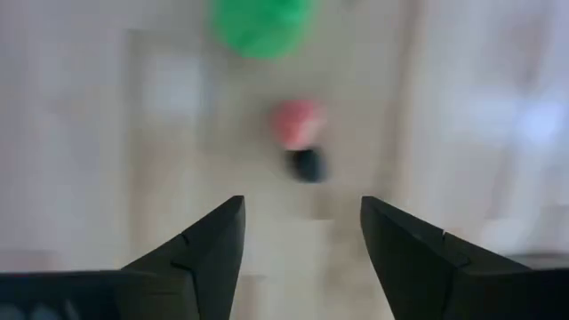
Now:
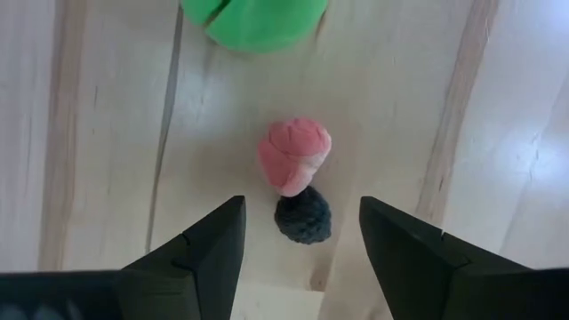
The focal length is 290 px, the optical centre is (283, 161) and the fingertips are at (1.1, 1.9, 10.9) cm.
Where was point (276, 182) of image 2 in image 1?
[287, 140]
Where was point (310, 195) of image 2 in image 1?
[309, 149]
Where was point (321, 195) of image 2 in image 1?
[318, 147]
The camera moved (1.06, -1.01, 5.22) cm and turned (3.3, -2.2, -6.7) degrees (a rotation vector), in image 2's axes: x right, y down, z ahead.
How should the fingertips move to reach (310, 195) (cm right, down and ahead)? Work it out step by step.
Match in image 1: (309, 149)
Lens distortion: small
Corrected for the turn = (309, 149) rotated by (-3.3, 2.2, 6.7) degrees = (320, 169)
Disparity in y = 169 − 195 = -26 px
Pixels from centre = 169 − 161 = 8 px
Depth = (focal length × move down − pixels from centre × move ahead) / disparity = (290 × (-1.01) − 8 × 5.22) / (-26) = (-292.9 − 41.76) / (-26) = -334.66 / (-26) = 12.9 cm
Right of the camera = (x − centre x) × depth / focal length = (310 − 283) × 12.9 / 290 = 1.2 cm
Down from the camera = (y − centre y) × depth / focal length = (195 − 161) × 12.9 / 290 = 1.5 cm
From the fingertips = (right, down, depth) − fingertips = (1.2, 1.5, 12.9) − (1.1, 1.9, 10.9) = (0.1, -0.4, 2.0) cm
If I closed now, would that point be between the fingertips? no
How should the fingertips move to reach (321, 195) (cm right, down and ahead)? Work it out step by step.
Match in image 1: (318, 147)
Lens distortion: small
Corrected for the turn = (318, 147) rotated by (-3.3, 2.2, 6.7) degrees = (330, 168)
Disparity in y = 168 − 195 = -27 px
Pixels from centre = 168 − 161 = 7 px
Depth = (focal length × move down − pixels from centre × move ahead) / disparity = (290 × (-1.01) − 7 × 5.22) / (-27) = (-292.9 − 36.54) / (-27) = -329.44 / (-27) = 12.2 cm
Right of the camera = (x − centre x) × depth / focal length = (321 − 283) × 12.2 / 290 = 1.6 cm
Down from the camera = (y − centre y) × depth / focal length = (195 − 161) × 12.2 / 290 = 1.4 cm
From the fingertips = (right, down, depth) − fingertips = (1.6, 1.4, 12.2) − (1.1, 1.9, 10.9) = (0.5, -0.5, 1.3) cm
If I closed now, would that point be between the fingertips? maybe
